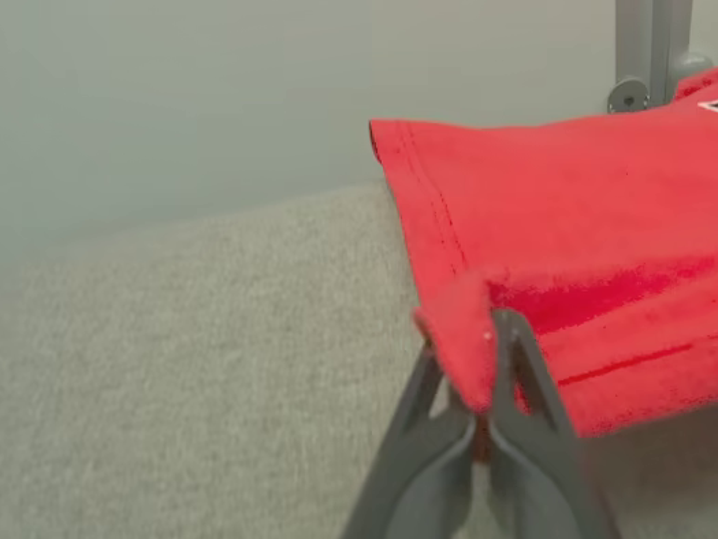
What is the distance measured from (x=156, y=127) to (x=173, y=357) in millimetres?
387

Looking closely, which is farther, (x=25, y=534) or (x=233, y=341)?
(x=233, y=341)

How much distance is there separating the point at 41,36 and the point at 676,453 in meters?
0.515

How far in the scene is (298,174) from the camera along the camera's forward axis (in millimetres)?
581

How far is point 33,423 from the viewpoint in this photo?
19.8 cm

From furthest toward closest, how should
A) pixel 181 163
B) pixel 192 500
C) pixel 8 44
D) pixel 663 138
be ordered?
1. pixel 181 163
2. pixel 8 44
3. pixel 663 138
4. pixel 192 500

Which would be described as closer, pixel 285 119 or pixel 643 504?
pixel 643 504

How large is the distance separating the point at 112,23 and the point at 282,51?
0.117 m

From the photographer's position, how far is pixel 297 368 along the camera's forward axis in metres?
0.187

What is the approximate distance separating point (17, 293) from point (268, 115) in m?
0.317

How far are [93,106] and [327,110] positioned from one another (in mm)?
175

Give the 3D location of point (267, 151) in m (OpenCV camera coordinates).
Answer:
(-0.073, -0.097, 0.567)

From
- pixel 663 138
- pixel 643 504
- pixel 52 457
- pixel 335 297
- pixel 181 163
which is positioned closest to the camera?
pixel 643 504

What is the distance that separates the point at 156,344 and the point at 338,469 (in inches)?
3.30

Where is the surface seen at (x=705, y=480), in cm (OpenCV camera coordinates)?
(7.2, 4.4, 12.8)

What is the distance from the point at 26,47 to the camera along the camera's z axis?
51.3 cm

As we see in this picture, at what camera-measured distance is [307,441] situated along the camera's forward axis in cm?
16.6

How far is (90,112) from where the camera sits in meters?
0.544

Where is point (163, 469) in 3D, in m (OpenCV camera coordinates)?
(-0.048, 0.050, 0.171)

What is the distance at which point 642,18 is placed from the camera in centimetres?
51.3

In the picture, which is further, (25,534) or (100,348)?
(100,348)

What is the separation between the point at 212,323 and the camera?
0.701ft

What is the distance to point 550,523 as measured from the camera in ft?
0.218
